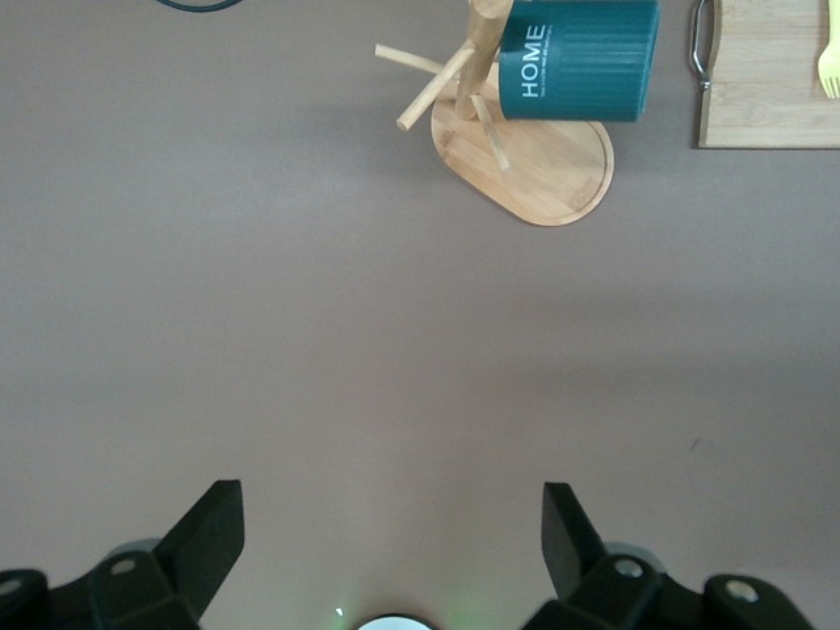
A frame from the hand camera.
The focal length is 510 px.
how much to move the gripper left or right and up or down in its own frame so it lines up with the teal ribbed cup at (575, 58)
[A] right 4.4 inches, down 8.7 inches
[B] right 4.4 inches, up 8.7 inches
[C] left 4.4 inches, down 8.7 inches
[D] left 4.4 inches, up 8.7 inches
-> B
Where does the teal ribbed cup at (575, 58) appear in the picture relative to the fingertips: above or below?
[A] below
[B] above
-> B
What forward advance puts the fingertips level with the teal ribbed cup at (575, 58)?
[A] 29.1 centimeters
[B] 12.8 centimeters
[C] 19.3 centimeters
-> C
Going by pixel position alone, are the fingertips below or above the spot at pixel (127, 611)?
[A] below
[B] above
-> B
